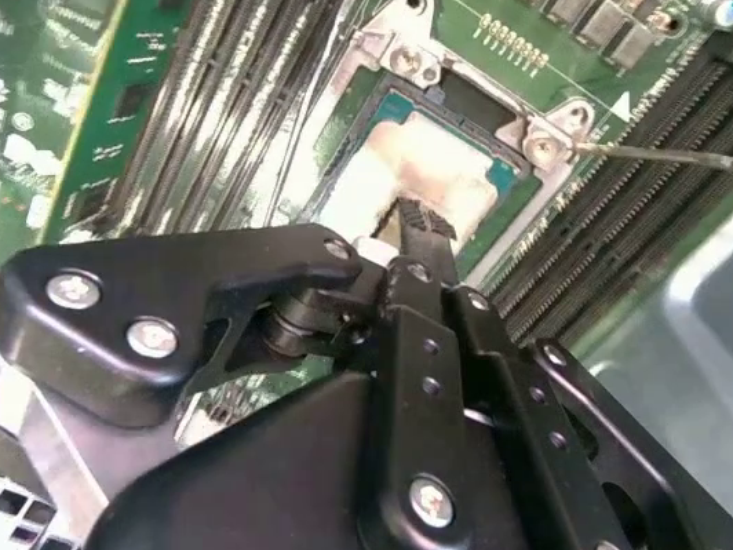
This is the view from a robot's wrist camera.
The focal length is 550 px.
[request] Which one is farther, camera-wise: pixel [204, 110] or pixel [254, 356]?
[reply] pixel [204, 110]
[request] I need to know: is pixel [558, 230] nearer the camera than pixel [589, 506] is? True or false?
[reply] False
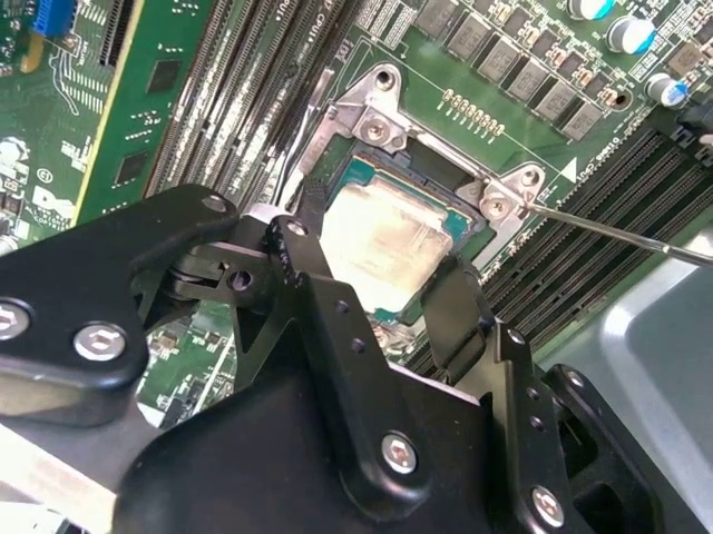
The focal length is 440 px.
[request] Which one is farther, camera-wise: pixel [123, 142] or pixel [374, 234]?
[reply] pixel [374, 234]
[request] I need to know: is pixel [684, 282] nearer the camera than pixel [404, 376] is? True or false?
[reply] False
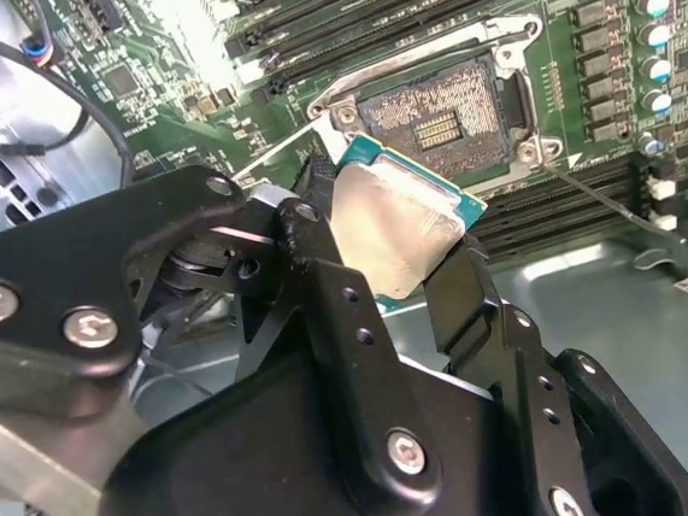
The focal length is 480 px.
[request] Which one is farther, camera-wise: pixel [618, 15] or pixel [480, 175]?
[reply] pixel [480, 175]
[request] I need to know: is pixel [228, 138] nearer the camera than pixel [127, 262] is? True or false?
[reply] False
